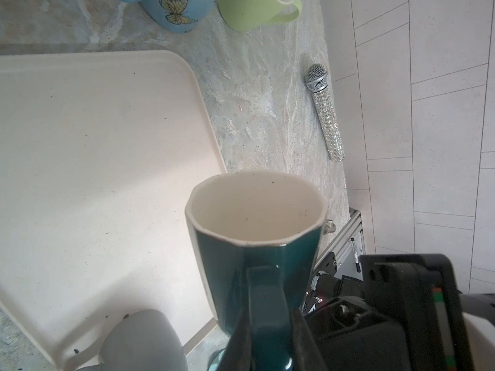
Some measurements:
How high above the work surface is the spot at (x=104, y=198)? It's 0.0 cm up.
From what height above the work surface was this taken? The camera is at 30.0 cm.
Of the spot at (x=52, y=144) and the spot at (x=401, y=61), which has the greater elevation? The spot at (x=401, y=61) is higher.
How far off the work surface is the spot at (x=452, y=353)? Its height is 29.6 cm.
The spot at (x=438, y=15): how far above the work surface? It's 21.4 cm up.
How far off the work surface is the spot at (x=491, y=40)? Its height is 29.6 cm.
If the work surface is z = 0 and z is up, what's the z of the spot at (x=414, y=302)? It's 28.1 cm up.
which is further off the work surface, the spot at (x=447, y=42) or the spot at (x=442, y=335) It's the spot at (x=442, y=335).
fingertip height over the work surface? I'd estimate 23.6 cm.
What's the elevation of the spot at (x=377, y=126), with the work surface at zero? Its height is 8.3 cm.
